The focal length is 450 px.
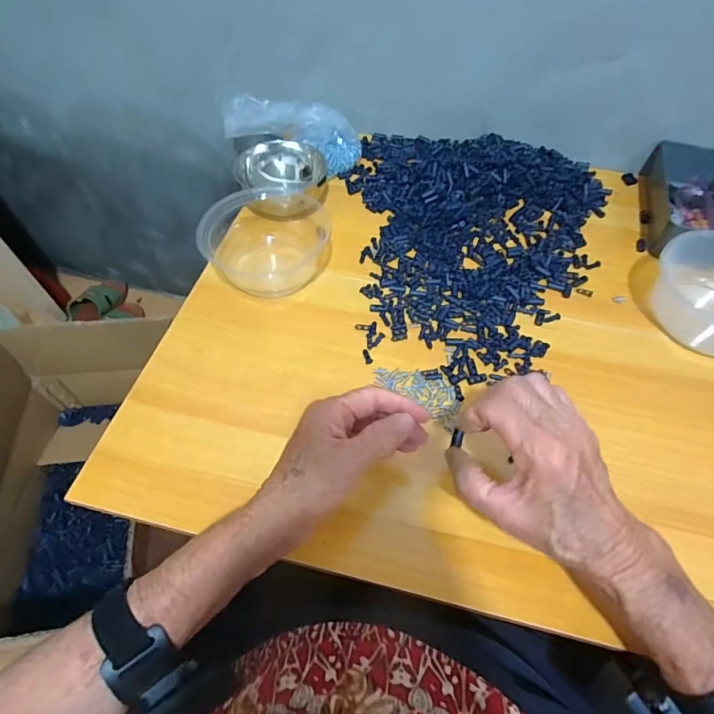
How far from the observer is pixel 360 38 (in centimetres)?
61.1

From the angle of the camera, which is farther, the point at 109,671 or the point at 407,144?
the point at 407,144

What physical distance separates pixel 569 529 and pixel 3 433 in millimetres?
852

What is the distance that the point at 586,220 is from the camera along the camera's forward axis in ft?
1.85

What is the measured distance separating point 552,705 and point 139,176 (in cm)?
95.9

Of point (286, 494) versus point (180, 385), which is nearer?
point (286, 494)

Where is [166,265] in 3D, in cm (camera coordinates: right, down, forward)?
(-44.1, -21.2, 103.1)

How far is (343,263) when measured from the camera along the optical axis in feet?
1.70

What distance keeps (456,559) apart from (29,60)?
36.59 inches

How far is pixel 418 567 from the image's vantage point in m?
0.35

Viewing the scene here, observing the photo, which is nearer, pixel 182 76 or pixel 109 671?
pixel 109 671

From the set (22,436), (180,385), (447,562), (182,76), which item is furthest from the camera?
(22,436)

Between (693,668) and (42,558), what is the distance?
2.885 ft

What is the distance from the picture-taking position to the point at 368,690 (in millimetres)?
259

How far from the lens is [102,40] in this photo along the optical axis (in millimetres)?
648

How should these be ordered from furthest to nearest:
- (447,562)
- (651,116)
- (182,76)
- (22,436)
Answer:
(22,436) → (182,76) → (651,116) → (447,562)

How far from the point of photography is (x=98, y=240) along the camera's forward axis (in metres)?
1.05

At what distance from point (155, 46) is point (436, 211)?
485 mm

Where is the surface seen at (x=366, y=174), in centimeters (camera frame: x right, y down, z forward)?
(1.4, -24.9, 60.8)

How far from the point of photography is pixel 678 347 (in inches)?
17.75

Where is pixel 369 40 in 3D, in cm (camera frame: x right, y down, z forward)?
(1.7, -43.7, 61.6)

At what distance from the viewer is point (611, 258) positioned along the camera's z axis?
1.739ft

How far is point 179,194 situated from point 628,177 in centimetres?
76.3
